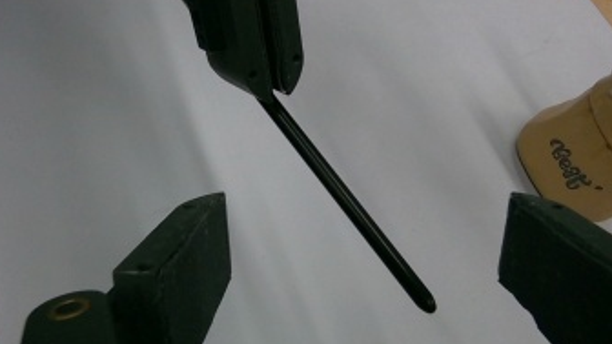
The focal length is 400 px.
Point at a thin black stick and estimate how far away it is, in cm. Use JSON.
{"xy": [418, 292], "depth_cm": 11.6}
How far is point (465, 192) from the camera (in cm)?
24.8
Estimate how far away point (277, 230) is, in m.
0.204
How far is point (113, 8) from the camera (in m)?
0.233
